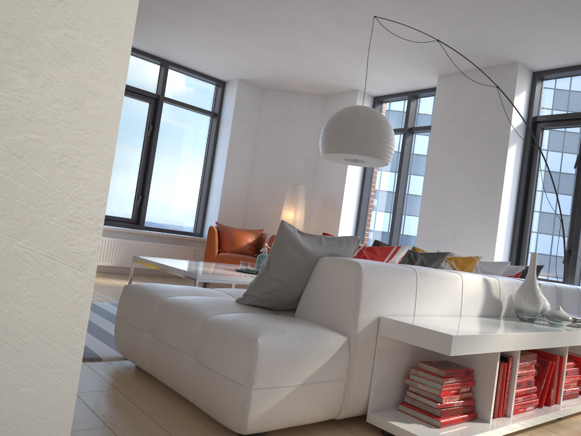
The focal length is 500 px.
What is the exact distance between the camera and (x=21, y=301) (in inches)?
11.5

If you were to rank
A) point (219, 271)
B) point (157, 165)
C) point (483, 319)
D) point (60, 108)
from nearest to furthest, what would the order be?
point (60, 108), point (483, 319), point (219, 271), point (157, 165)

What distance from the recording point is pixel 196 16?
17.8 ft

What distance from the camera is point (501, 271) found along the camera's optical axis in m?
3.47

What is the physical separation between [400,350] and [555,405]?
113 centimetres

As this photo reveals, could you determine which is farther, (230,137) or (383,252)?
(230,137)

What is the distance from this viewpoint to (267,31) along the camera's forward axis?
219 inches

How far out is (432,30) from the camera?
4.95 m

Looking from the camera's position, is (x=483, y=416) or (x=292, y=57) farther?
(x=292, y=57)

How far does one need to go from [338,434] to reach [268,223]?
5593 mm

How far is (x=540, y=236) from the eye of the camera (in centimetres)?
544

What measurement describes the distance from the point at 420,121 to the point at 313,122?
164 cm

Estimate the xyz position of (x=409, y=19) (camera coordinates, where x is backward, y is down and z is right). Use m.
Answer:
(-4.79, -1.89, 1.14)

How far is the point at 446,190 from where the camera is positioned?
5.86 m

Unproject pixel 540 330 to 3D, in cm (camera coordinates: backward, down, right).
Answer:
(-253, 57, 126)

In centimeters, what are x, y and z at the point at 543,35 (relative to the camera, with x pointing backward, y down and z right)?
(-473, -171, 237)

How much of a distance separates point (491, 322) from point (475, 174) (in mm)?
3345

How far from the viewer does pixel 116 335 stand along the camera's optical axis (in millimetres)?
2675

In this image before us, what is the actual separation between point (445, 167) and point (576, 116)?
1.41 metres

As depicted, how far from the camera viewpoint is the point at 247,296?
2.39 m

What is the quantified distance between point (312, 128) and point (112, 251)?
3.38 m

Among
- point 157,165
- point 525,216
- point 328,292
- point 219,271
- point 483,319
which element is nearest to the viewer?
point 328,292

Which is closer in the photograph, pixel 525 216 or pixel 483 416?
pixel 483 416
